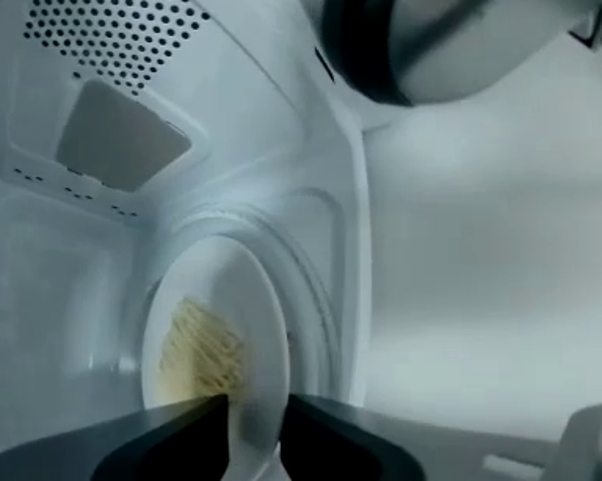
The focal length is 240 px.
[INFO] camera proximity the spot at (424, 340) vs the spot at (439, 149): The spot at (424, 340)
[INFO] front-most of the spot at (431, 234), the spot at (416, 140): The spot at (431, 234)
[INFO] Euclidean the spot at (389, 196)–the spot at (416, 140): 2.0 inches
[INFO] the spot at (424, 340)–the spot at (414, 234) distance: 2.4 inches
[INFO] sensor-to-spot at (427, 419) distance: 4.0 inches
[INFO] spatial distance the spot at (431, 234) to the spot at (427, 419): 4.1 inches
